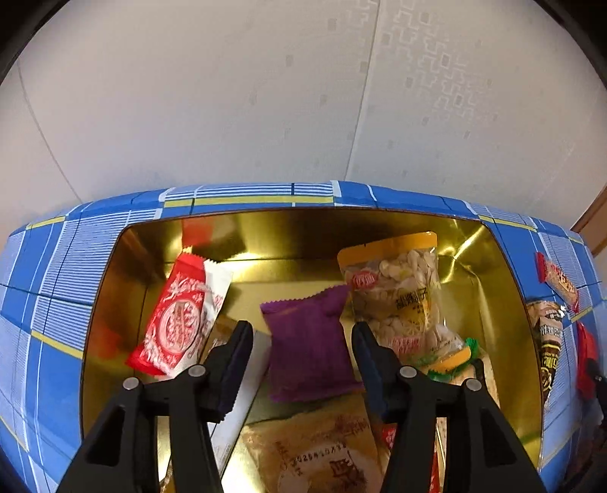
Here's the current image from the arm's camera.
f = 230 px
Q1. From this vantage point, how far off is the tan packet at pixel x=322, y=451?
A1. 0.092 m.

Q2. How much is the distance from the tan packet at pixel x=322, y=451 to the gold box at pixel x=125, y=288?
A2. 0.158 m.

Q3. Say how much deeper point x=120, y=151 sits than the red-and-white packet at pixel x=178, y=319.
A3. 0.053 m.

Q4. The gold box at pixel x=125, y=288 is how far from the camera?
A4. 0.126 m.

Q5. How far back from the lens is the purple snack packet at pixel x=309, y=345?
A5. 0.121 m.

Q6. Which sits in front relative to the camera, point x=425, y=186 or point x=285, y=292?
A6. Point x=285, y=292.

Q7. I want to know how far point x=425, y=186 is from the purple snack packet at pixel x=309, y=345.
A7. 0.256 m.

